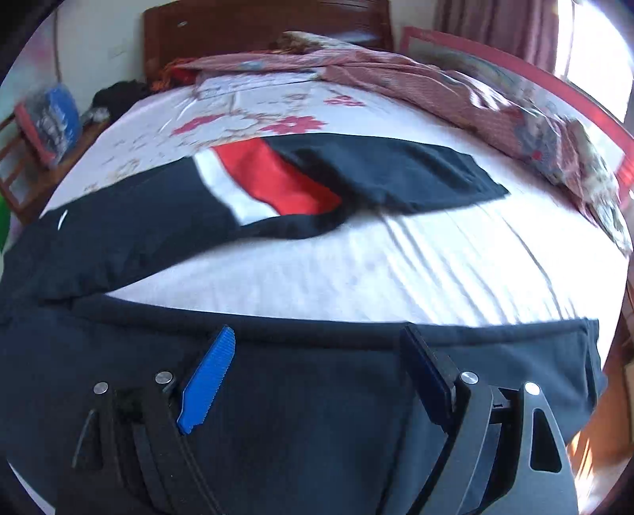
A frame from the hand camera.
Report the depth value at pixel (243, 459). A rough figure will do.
Roughly 4 inches from the viewpoint.
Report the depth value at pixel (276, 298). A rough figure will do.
Roughly 8 inches from the viewpoint.
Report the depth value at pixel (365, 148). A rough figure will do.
Roughly 13 inches from the viewpoint.
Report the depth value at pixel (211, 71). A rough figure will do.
Roughly 29 inches from the viewpoint.
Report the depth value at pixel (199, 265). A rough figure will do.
Roughly 8 inches from the viewpoint.
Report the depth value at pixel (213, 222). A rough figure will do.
Roughly 8 inches from the viewpoint.
